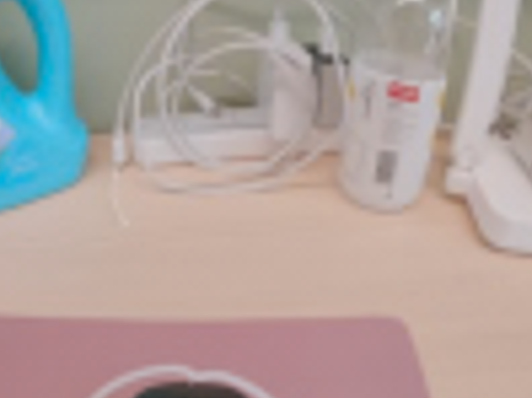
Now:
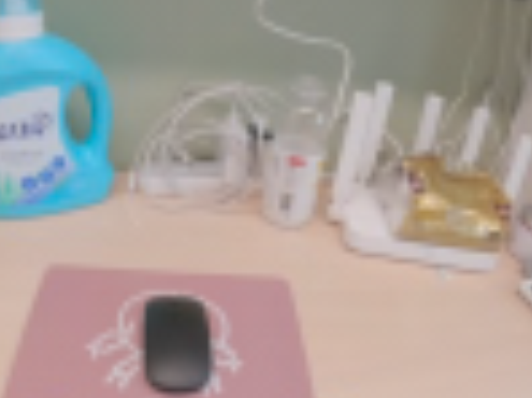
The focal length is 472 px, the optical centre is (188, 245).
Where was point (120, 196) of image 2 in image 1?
[101, 175]
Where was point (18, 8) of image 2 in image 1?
out of view
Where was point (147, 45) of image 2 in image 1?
out of view
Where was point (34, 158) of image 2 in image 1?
out of view
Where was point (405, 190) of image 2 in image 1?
out of view
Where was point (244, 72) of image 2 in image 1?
out of view
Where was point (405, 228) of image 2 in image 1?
out of view
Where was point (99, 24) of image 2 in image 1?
out of view
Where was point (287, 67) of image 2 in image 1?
out of view
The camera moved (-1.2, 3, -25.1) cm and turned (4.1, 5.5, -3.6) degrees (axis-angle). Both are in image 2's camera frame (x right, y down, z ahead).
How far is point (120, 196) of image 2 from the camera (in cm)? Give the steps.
Same point in image 1: (101, 175)
Lens distortion: small
Corrected for the turn = (101, 175) rotated by (-4.1, -5.5, 3.6) degrees = (58, 201)
Shift in x = 58 − 120 = -62 px
Pixels from centre = 58 − 188 = -130 px
Depth = (focal length × move right − pixels from centre × move ahead) / shift = (472 × (-1.2) − (-130) × (-25.1)) / (-62) = (-566.4 − 3263) / (-62) = -3829.4 / (-62) = 61.8 cm
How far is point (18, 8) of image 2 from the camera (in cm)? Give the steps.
Same point in image 1: out of view, so can't triangulate
Depth by eye ≈ 43.7 cm
